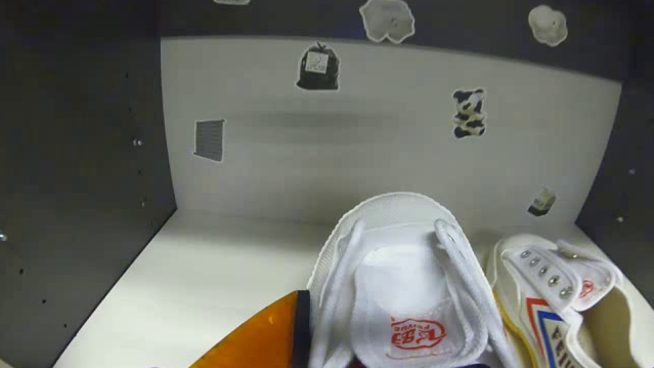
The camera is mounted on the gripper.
### What distance separates pixel (499, 155) from the camera? Use centimetres.
29.8 centimetres.

### What distance separates the cabinet shelf at (194, 289) from the camera? Use centimetres.
23.8 centimetres.

### What distance separates pixel (161, 231) from the camera? Use centimetres.
29.8 centimetres.

